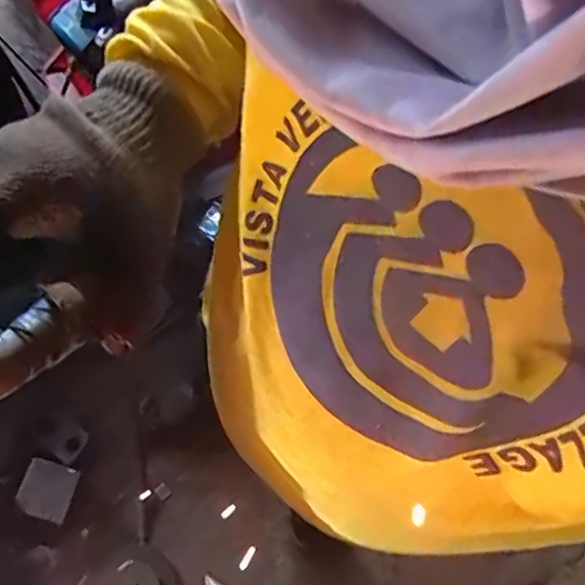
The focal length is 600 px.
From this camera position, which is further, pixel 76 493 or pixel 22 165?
pixel 76 493

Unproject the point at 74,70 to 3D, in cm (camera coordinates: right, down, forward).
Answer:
(-38.0, -38.7, 100.3)

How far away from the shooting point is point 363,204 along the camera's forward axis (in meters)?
0.241

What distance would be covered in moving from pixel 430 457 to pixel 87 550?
0.988 metres

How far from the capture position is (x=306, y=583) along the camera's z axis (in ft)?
3.821

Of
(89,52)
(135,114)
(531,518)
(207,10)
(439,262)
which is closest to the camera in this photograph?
(439,262)

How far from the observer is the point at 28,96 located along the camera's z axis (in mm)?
1267

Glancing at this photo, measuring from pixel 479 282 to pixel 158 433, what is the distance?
108.6 centimetres

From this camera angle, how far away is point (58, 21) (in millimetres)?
997

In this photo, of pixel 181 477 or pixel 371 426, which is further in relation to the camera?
pixel 181 477

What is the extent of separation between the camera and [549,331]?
0.202 meters

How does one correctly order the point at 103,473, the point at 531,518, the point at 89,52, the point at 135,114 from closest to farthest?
the point at 531,518, the point at 135,114, the point at 89,52, the point at 103,473

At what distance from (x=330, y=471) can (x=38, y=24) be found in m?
1.618

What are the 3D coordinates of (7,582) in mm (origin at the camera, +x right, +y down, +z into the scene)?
(-481, 489, 963)

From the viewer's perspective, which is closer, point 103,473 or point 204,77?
point 204,77

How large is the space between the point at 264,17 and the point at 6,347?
0.517 feet

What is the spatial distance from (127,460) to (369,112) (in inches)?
44.36

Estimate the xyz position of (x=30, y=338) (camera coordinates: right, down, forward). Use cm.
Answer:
(-10.9, 1.9, 23.8)

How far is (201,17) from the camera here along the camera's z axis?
322 millimetres

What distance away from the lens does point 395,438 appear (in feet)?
0.866

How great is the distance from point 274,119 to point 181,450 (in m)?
1.066

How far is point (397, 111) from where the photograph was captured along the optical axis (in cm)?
16.0

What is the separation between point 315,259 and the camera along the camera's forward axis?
0.267 metres
